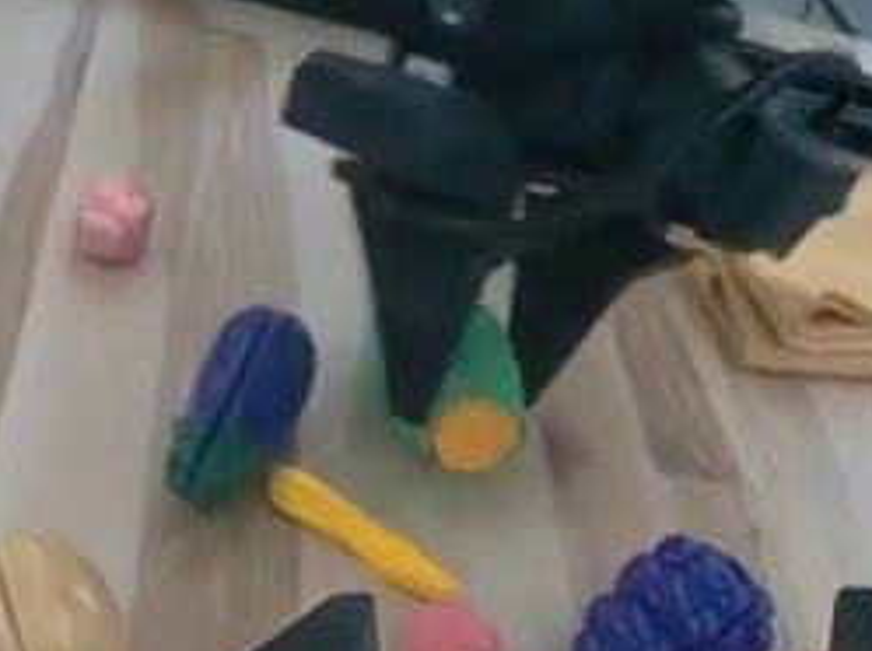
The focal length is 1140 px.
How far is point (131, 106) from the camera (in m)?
0.475
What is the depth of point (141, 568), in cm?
32.0
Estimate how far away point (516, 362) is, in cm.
37.9
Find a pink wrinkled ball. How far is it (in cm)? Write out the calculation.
Pixel: (113, 208)
Edges: (115, 176), (115, 264)
Apparent size = 264 - 176 = 88 px
True size: about 3.1 cm
Depth = focal length * true size / apparent size = 1140 * 3.1 / 88 = 40.2 cm
